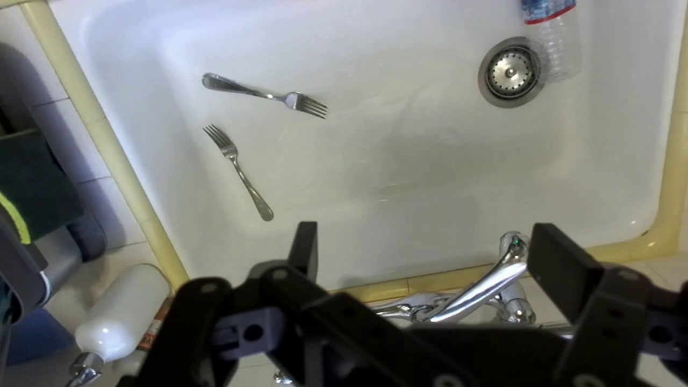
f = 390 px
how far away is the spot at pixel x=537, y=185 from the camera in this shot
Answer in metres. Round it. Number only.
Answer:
0.70
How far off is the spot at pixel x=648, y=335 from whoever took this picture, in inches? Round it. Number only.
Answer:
4
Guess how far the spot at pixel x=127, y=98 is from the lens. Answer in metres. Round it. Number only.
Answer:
0.55
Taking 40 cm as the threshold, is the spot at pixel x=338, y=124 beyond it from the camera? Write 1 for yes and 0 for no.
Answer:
1
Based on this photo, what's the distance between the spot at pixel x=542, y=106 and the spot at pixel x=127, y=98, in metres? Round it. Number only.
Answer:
0.64
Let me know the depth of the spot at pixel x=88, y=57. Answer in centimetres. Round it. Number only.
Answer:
49
